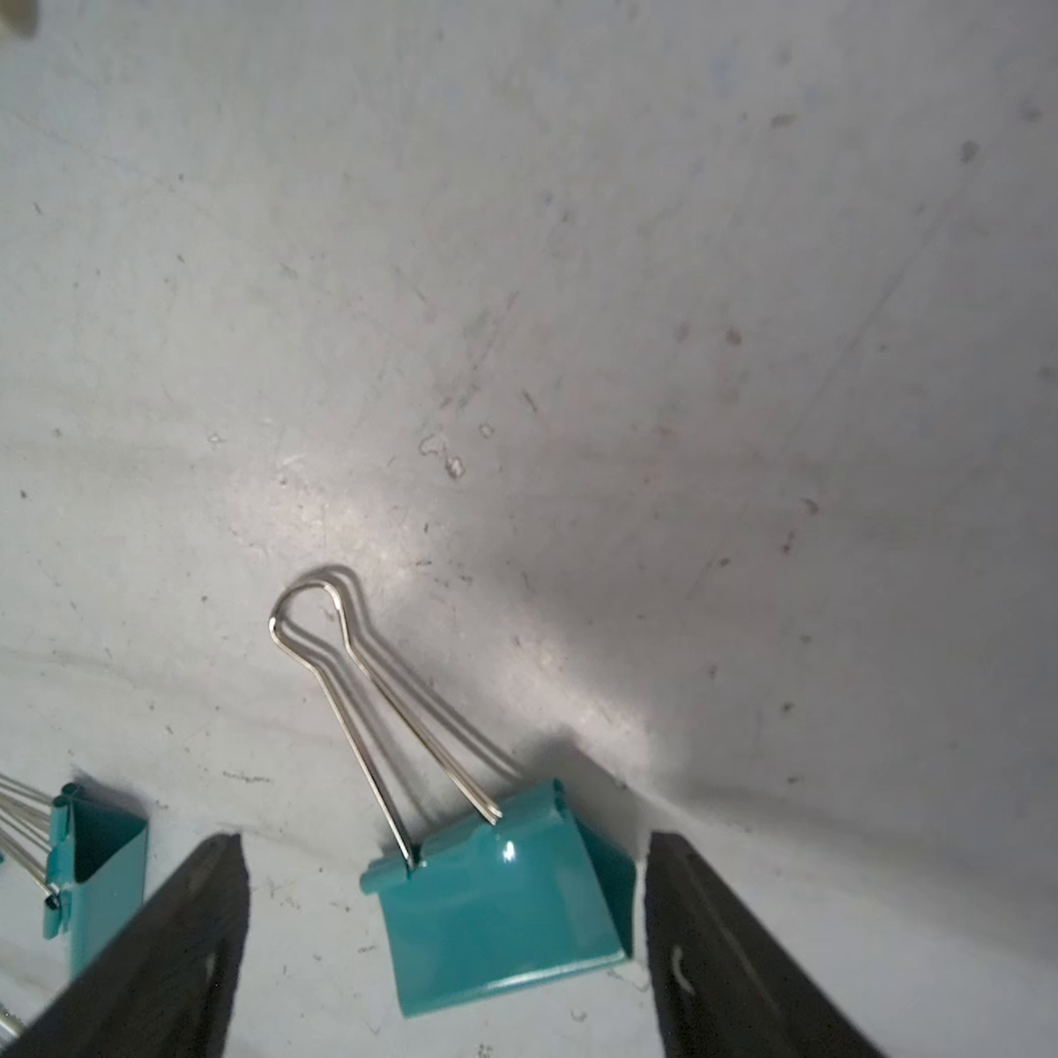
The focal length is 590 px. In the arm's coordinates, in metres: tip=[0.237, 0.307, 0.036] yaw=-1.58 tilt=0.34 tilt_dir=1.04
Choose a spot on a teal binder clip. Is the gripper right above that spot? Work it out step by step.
Teal binder clip: pixel (504, 901)
Spot straight below the gripper: (484, 774)
Gap right in the image ≈ 0.008 m
Gap up in the image ≈ -0.014 m
Image right, in the arm's axes = (cos(yaw), sin(yaw)) = (cos(-1.58), sin(-1.58)) = (-0.009, -1.000)
Image up, in the arm's axes = (-sin(yaw), cos(yaw)) = (1.000, -0.009)
Move = gap right × image right + gap up × image up = 0.008 × (-0.009, -1.000) + (-0.014) × (1.000, -0.009) = (-0.014, -0.008) m
New position = tip + move = (0.237, 0.307) + (-0.014, -0.008) = (0.223, 0.299) m
Distance to move = √((-0.014)² + (-0.008)²) = 0.016 m
Lined up (within 0.02 m)? 0.016 < 0.02, so yes
